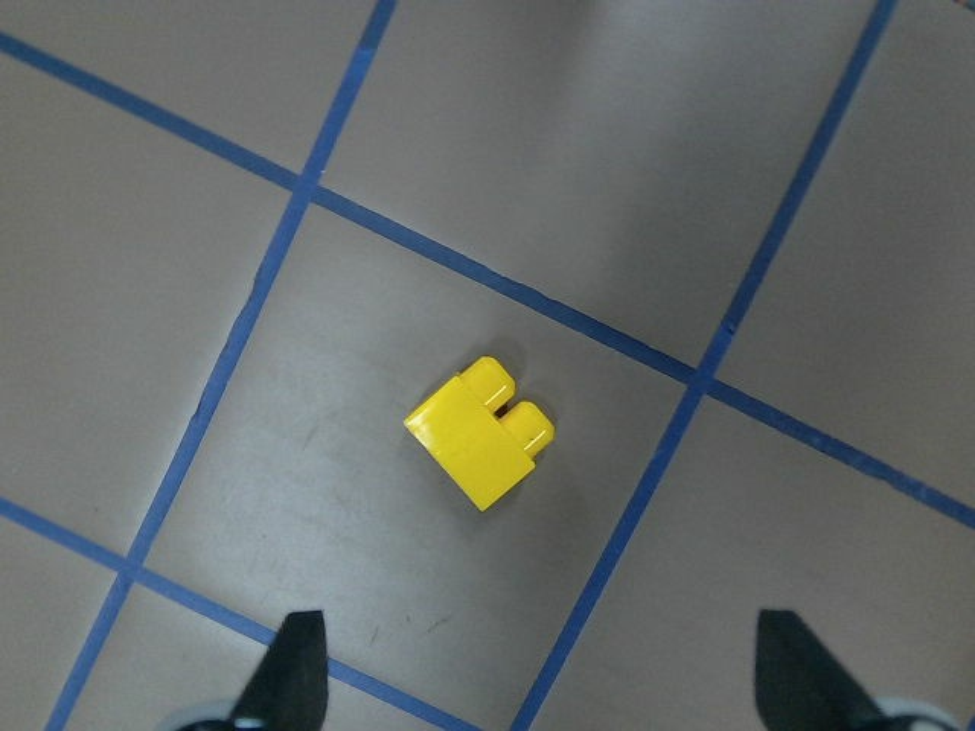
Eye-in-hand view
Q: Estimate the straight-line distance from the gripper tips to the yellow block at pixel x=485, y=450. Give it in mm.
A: 205 mm
